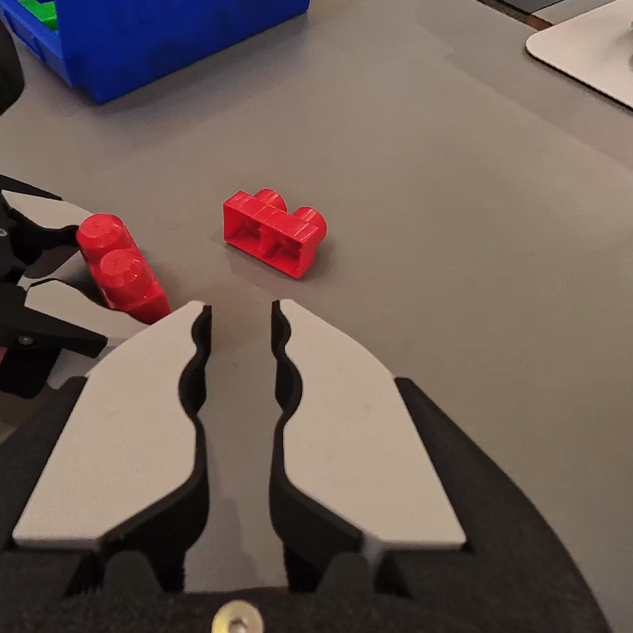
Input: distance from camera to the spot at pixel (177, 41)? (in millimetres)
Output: That's 397 millimetres.
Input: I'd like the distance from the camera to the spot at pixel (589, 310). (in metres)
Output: The camera is 0.291 metres from the spot at pixel (589, 310).
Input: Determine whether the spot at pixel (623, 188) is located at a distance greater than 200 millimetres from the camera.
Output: Yes.
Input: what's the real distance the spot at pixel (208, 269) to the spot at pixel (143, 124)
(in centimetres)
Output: I'd say 18.5 centimetres.
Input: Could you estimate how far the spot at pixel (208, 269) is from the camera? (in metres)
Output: The spot at pixel (208, 269) sits about 0.286 metres away.
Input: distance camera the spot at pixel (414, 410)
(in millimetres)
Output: Somewhere near 89 millimetres.
